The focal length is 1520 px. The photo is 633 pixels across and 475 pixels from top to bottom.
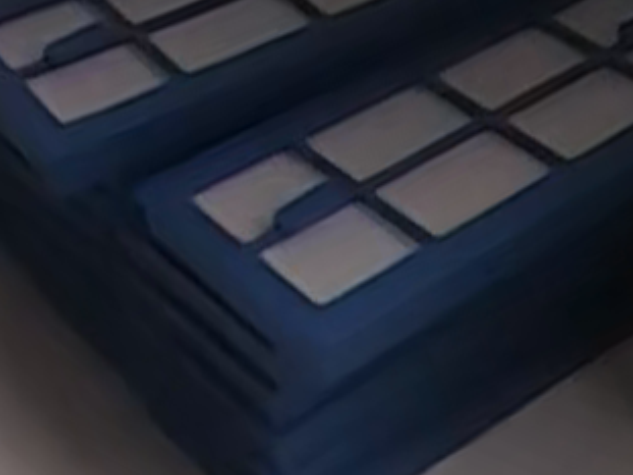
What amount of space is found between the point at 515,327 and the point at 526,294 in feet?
0.065

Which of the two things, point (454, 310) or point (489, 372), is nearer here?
point (454, 310)

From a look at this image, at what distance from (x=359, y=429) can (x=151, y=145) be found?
106mm

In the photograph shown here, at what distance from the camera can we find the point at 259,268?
427 mm

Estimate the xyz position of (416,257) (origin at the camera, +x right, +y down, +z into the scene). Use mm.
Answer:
(28, 6, 423)

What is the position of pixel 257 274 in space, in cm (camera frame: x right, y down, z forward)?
(-1.6, 1.0, 42.6)

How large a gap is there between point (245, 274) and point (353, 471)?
0.280 feet

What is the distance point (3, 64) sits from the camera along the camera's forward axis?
18.67 inches

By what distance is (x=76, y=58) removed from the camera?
0.477m

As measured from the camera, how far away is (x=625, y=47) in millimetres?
496

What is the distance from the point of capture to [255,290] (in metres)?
0.425

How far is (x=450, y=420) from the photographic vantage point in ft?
1.641

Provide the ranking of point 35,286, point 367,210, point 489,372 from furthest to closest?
point 35,286 > point 489,372 > point 367,210

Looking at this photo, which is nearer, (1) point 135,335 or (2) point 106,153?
(2) point 106,153

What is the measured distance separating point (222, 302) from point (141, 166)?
53mm

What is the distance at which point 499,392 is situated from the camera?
0.510m

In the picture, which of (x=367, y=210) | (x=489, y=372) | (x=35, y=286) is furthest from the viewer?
(x=35, y=286)

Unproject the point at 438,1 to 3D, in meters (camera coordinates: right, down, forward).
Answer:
(0.040, -0.078, 0.497)

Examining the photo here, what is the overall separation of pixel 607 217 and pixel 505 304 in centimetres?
4.2

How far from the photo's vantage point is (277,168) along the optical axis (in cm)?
45.4

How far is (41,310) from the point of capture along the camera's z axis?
0.585m

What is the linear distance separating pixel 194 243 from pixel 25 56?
0.089 m

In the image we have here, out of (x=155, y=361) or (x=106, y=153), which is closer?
(x=106, y=153)
